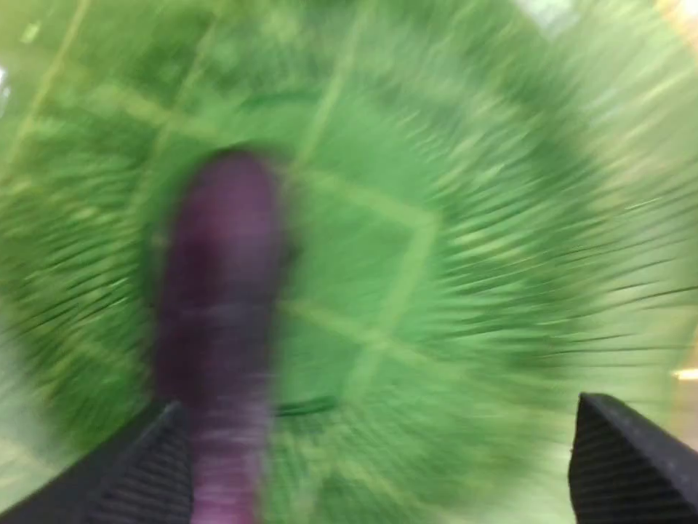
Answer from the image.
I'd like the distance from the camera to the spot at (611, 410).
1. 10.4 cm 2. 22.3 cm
1.
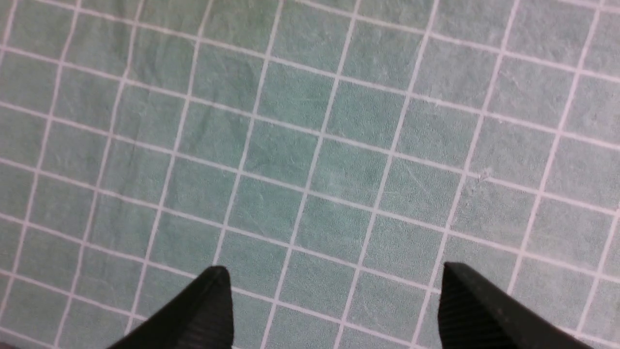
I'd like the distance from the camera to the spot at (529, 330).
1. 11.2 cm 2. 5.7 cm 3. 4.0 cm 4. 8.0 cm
4.
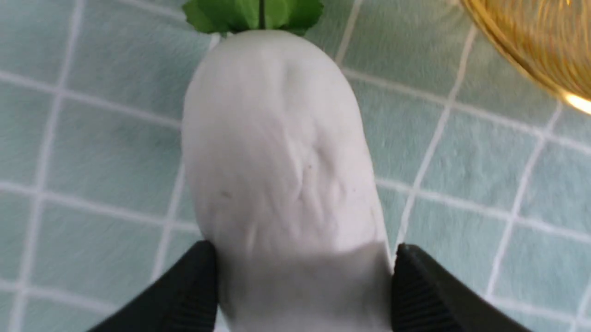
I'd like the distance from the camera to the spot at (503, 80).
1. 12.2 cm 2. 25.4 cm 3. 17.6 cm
3.
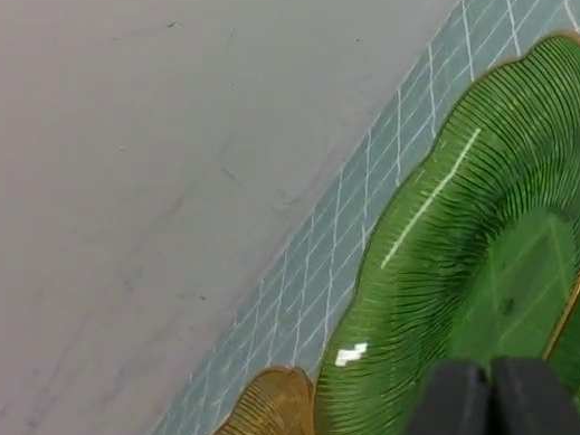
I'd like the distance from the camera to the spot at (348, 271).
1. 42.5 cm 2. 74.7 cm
2.
